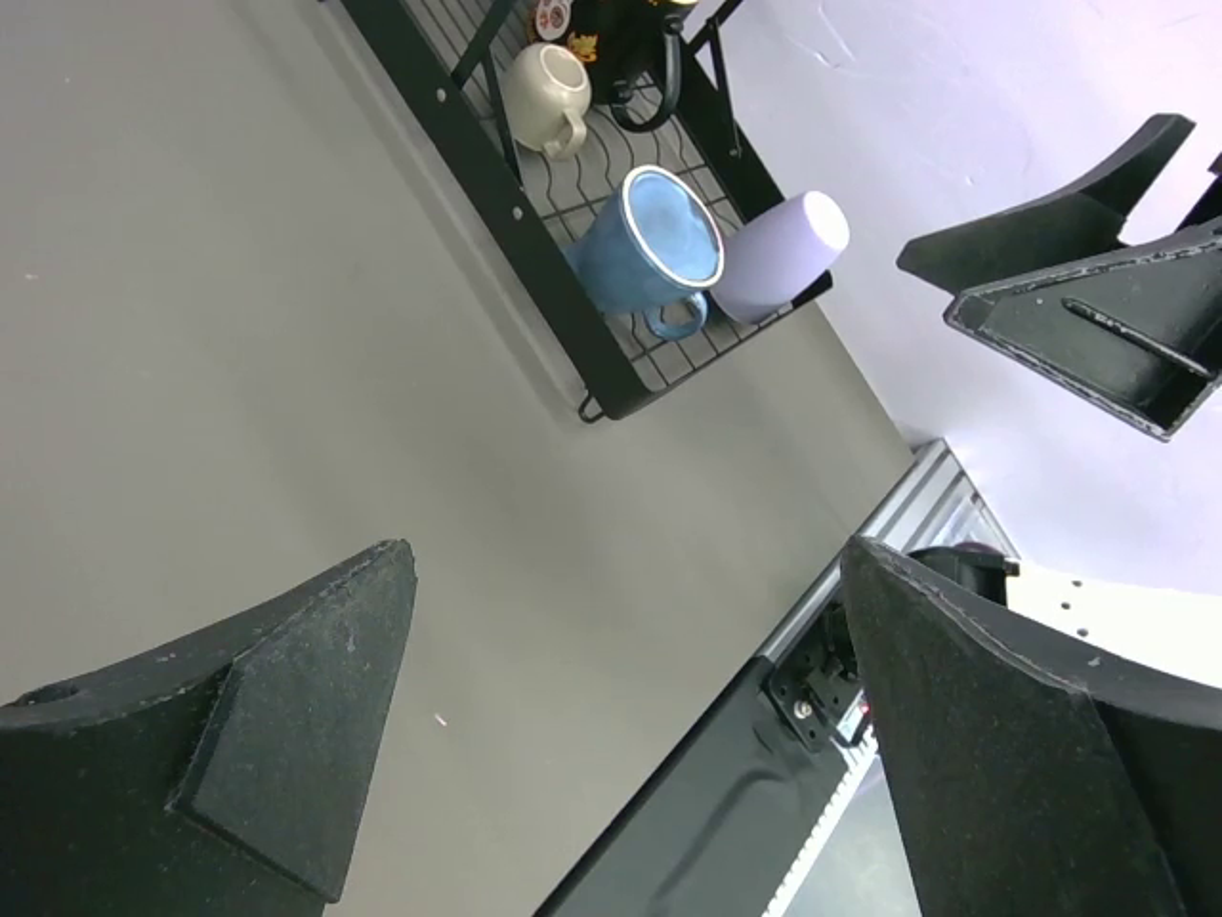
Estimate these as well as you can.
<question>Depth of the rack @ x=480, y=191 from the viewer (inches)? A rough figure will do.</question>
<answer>Close to 21 inches.</answer>
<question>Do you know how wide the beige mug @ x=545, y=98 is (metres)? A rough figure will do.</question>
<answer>About 0.07 metres, judging by the image.</answer>
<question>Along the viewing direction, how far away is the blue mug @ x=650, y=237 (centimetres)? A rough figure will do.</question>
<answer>I'd say 50 centimetres.</answer>
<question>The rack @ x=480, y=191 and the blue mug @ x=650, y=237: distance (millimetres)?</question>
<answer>Close to 127 millimetres.</answer>
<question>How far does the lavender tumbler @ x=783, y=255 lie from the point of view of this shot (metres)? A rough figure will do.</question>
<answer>Roughly 0.60 metres.</answer>
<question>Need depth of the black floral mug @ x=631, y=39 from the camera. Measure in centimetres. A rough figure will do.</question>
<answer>Estimated at 58 centimetres.</answer>
